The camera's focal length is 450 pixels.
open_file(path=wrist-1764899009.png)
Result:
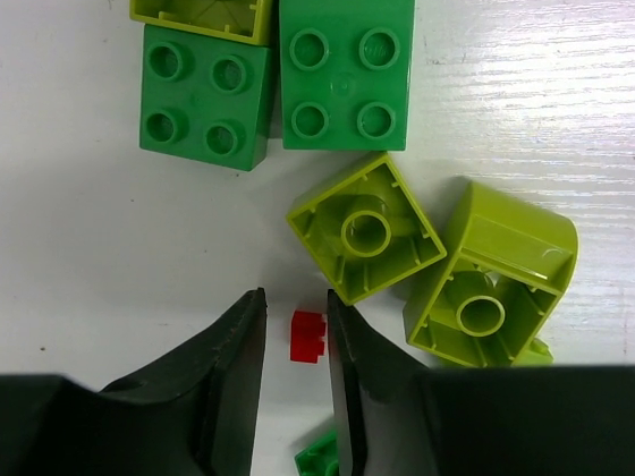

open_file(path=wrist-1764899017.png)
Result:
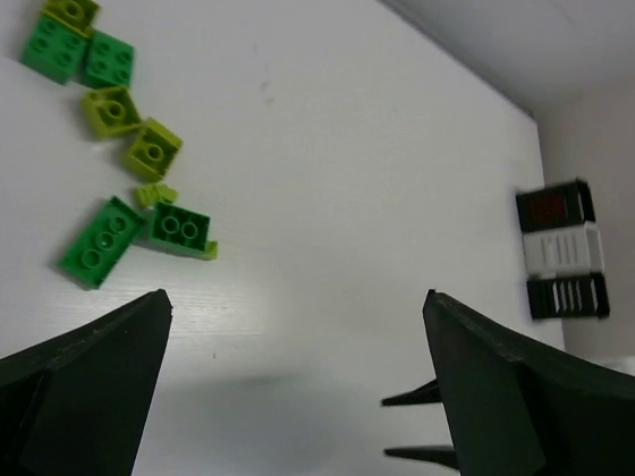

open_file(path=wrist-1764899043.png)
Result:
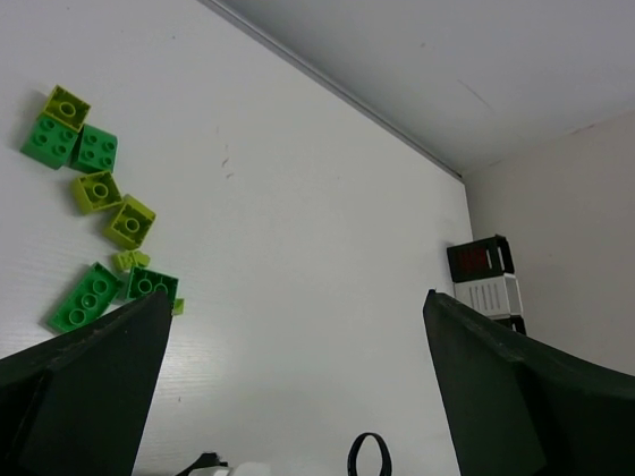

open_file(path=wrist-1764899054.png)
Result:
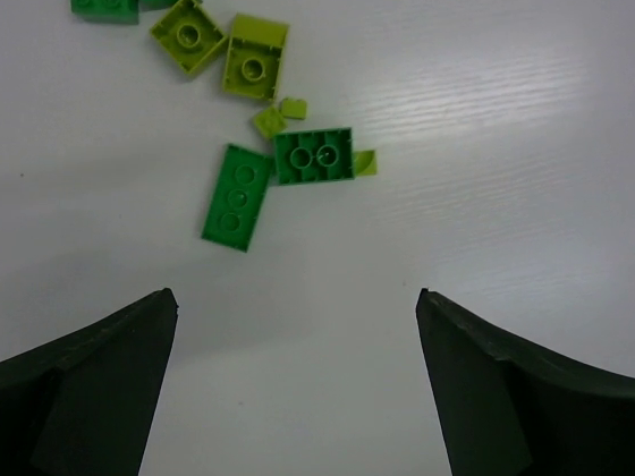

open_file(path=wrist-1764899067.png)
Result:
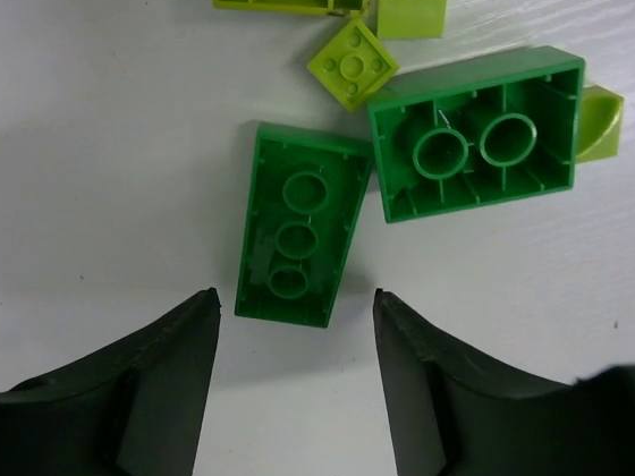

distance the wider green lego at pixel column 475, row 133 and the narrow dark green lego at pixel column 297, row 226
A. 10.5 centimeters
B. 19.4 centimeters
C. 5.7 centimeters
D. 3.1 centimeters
C.
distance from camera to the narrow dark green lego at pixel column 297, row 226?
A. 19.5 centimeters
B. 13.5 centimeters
B.
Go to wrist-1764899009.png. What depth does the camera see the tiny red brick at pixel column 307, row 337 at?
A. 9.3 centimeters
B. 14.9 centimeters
B.
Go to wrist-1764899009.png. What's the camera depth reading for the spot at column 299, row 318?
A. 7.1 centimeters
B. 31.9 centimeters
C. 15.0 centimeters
C.
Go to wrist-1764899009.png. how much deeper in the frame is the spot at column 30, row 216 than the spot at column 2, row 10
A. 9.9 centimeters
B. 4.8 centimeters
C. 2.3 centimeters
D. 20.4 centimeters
C.
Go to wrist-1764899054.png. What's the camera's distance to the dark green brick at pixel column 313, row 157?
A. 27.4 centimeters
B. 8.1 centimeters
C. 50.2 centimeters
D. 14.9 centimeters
A.
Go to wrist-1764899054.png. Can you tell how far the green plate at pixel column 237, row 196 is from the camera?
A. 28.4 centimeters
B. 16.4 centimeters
A.
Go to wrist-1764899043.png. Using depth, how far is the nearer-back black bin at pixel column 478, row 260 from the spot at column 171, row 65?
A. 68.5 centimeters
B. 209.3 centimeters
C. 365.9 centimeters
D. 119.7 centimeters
A.
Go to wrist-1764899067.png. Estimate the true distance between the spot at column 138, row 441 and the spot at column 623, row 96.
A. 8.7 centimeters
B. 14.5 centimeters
B.
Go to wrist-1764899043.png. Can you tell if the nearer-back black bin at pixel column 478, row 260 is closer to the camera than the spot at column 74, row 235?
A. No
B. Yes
A.
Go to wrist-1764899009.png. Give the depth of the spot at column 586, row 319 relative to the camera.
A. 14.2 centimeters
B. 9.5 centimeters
A.
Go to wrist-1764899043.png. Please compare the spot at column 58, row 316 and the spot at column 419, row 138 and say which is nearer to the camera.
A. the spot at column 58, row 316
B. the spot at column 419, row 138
A.
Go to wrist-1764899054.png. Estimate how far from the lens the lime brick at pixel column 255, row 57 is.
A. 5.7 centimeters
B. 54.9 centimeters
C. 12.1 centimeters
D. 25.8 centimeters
D.
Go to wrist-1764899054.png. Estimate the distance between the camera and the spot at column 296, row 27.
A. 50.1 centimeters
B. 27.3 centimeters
B.
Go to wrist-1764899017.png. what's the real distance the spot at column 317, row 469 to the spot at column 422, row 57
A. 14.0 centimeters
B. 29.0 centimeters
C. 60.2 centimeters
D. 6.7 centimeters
C.
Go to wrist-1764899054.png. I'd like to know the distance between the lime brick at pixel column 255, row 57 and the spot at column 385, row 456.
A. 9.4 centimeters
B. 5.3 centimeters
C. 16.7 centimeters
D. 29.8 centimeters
D.
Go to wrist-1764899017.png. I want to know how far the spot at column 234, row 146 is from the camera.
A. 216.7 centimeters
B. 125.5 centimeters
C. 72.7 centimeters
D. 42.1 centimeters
D.
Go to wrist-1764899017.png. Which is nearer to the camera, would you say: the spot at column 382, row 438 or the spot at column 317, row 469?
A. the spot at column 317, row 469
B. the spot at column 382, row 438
A.
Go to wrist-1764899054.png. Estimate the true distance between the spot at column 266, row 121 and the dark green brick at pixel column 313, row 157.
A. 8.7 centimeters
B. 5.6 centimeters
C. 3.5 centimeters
C.
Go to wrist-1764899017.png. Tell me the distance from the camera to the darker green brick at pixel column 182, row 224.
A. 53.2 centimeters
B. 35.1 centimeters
B.
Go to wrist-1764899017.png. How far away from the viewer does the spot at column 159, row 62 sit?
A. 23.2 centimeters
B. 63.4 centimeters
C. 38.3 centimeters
C.
